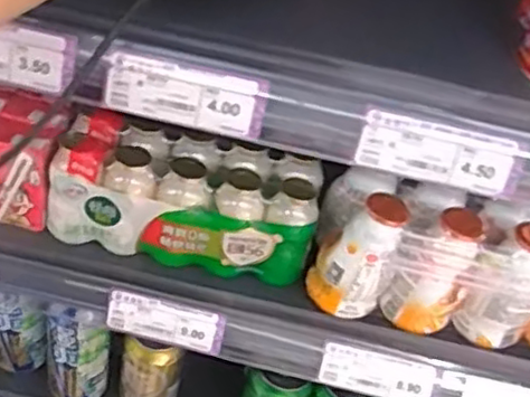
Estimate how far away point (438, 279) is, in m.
0.552
